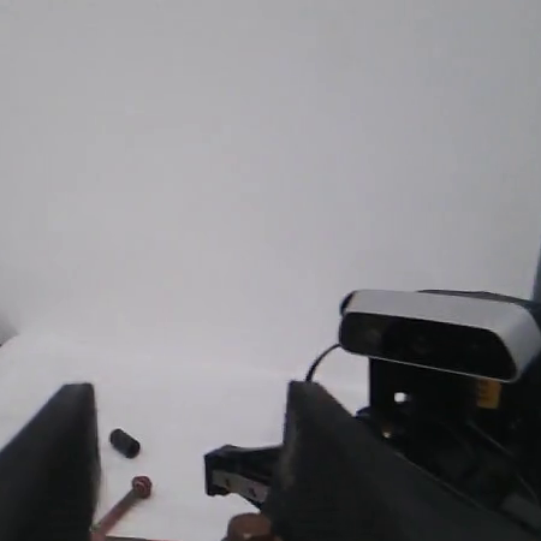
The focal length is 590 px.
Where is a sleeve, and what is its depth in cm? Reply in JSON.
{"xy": [124, 444], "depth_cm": 60.1}
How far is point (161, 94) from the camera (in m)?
0.831
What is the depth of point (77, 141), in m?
0.873
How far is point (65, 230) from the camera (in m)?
0.905
